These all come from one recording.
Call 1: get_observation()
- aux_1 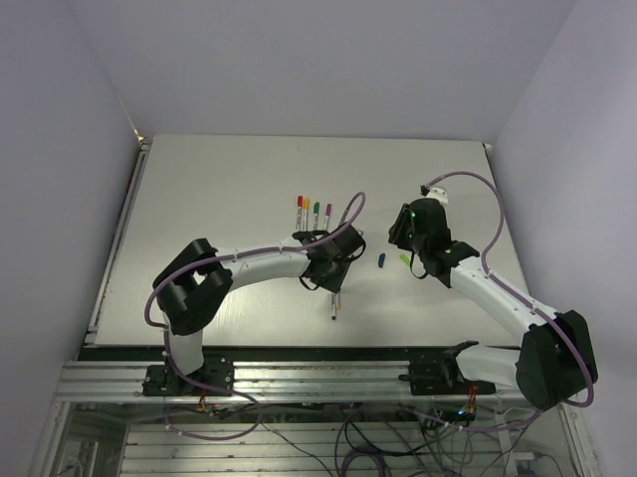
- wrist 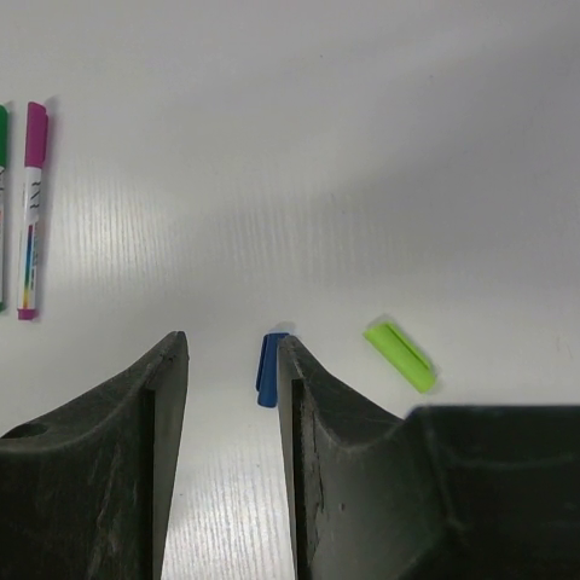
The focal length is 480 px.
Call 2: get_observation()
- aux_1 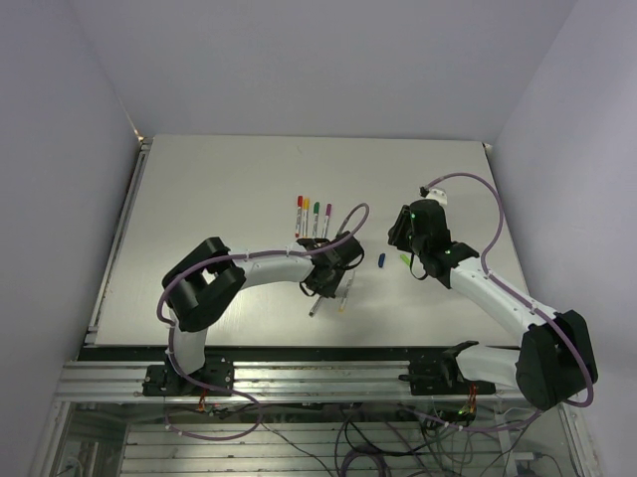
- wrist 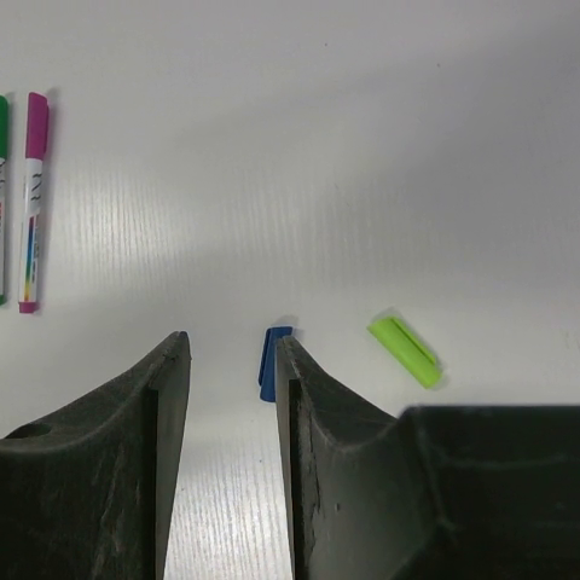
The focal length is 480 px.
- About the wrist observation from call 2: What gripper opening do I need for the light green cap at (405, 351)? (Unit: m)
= 0.016
